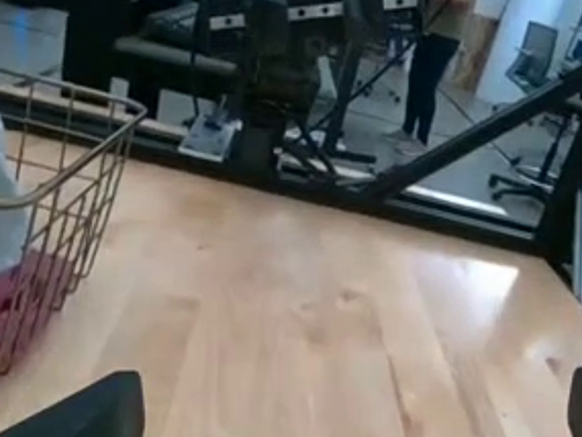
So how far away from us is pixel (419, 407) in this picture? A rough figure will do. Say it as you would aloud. Forty-two centimetres
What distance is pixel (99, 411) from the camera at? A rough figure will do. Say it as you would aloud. Nine centimetres
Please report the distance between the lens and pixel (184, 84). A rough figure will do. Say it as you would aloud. One hundred five centimetres
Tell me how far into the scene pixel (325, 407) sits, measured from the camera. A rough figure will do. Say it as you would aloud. Thirty-nine centimetres
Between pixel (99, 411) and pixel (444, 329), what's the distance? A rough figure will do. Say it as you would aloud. Forty-seven centimetres
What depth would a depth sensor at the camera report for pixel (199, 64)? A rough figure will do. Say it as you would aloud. One hundred four centimetres
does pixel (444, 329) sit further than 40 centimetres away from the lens Yes
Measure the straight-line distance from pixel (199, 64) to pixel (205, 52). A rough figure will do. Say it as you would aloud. Forty-nine centimetres
